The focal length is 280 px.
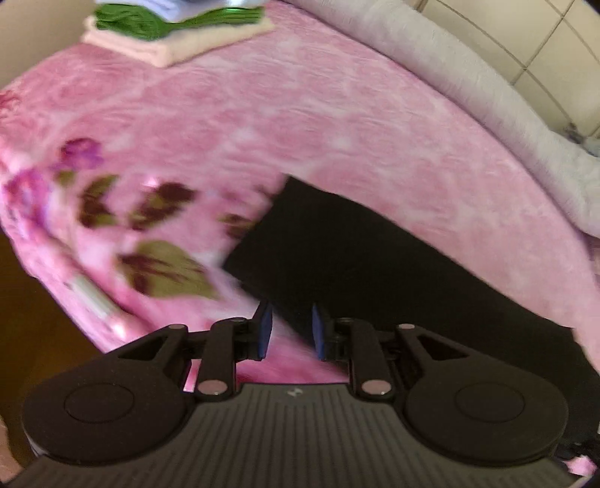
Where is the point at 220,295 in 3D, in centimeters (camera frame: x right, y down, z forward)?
(-5.5, 3.9, 19.8)

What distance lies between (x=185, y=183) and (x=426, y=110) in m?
0.51

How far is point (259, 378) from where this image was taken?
0.590 ft

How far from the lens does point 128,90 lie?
0.868 feet

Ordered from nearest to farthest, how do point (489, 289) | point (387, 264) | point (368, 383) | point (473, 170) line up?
point (368, 383) → point (387, 264) → point (489, 289) → point (473, 170)

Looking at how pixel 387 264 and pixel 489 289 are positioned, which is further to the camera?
pixel 489 289

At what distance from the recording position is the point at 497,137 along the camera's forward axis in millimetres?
585

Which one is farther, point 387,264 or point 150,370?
point 387,264

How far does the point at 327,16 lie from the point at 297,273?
28.22 inches

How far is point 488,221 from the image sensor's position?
0.38 metres

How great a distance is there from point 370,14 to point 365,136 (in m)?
0.47

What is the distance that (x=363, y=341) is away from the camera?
0.279ft

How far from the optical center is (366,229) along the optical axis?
27.1cm

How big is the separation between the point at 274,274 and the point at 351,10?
71.6 centimetres

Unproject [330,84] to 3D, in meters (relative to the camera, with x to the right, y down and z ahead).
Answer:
(0.059, -0.269, 0.414)

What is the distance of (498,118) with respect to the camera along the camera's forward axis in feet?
1.80

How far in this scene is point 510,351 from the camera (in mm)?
260

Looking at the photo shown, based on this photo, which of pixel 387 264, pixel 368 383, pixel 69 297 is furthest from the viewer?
pixel 387 264

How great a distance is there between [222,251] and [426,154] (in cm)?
36.4

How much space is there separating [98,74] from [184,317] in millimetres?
353

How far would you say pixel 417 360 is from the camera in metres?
0.07

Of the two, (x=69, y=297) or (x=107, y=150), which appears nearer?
(x=69, y=297)

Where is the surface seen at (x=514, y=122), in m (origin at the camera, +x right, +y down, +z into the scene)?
(0.603, -0.330, 0.534)
